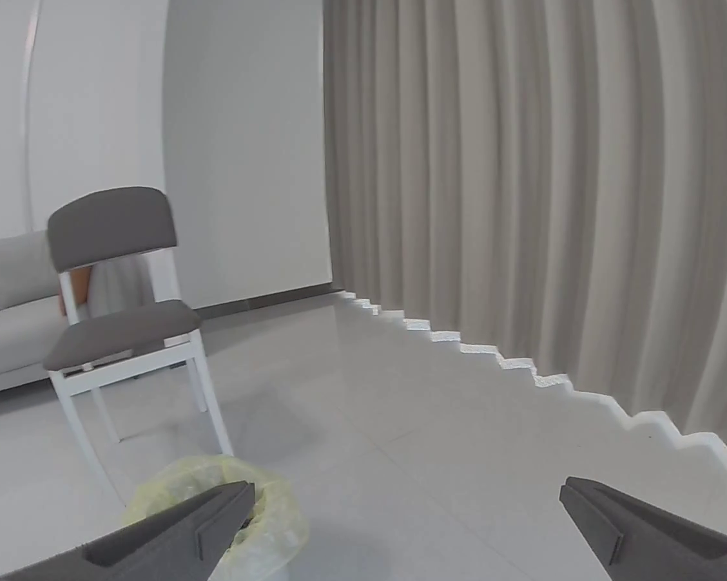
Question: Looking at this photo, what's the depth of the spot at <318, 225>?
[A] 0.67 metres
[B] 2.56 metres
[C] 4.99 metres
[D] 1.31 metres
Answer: [B] 2.56 metres

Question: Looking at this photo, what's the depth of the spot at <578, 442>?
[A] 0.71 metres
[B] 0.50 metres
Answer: [A] 0.71 metres

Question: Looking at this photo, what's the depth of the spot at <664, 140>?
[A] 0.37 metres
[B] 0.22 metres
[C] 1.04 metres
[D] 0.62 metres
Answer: [D] 0.62 metres

